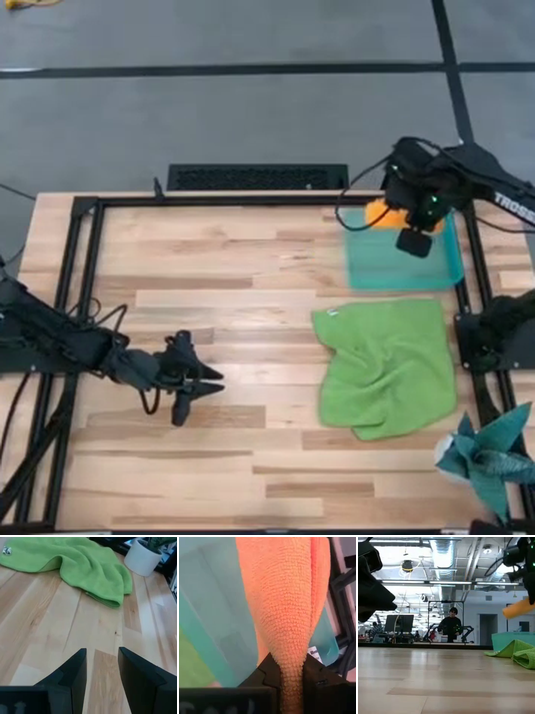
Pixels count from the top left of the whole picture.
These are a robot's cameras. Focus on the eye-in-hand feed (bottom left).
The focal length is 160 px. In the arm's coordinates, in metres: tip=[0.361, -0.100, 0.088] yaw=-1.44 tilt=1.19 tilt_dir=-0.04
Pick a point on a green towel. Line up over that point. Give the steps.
Green towel: at (71, 561)
Where the gripper would land: (62, 702)
Gap right in the image ≈ -0.023 m (as if seen from straight overhead; perspective puts the point's pixel right of the landing spot)
Gap up in the image ≈ 0.267 m
Image right, in the arm's axes = (cos(yaw), sin(yaw)) = (cos(-1.44), sin(-1.44)) = (0.130, -0.991)
Image up, in the arm's axes = (-sin(yaw), cos(yaw)) = (0.991, 0.130)
Move = gap right · image right + gap up · image up = -0.023 · (0.130, -0.991) + 0.267 · (0.991, 0.130) = (0.262, 0.058) m
Target = tip + move = (0.361, -0.100) + (0.262, 0.058) = (0.623, -0.042) m
Distance to move = √(0.262² + 0.058²) = 0.268 m
Already lined up (within 0.02 m)? 0.268 ≥ 0.02, so no
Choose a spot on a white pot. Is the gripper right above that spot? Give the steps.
White pot: at (142, 557)
Where the gripper would land: (62, 702)
Gap right in the image ≈ 0.170 m
Gap up in the image ≈ 0.406 m
Image right, in the arm's axes = (cos(yaw), sin(yaw)) = (cos(-1.44), sin(-1.44)) = (0.130, -0.991)
Image up, in the arm's axes = (-sin(yaw), cos(yaw)) = (0.991, 0.130)
Move = gap right · image right + gap up · image up = 0.170 · (0.130, -0.991) + 0.406 · (0.991, 0.130) = (0.424, -0.116) m
Target = tip + move = (0.361, -0.100) + (0.424, -0.116) = (0.785, -0.216) m
Distance to move = √(0.424² + (-0.116)²) = 0.440 m
Lined up (within 0.02 m)? 0.440 ≥ 0.02, so no
